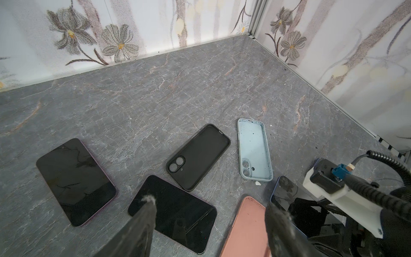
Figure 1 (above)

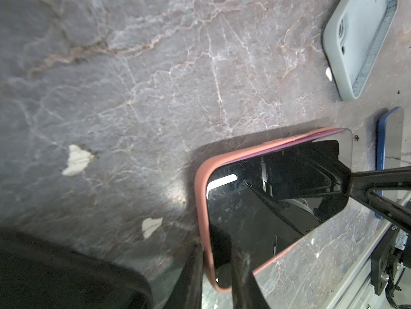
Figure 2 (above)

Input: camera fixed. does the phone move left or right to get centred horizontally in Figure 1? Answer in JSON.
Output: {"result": "right"}
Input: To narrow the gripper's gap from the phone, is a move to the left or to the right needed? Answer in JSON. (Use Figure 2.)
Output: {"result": "right"}
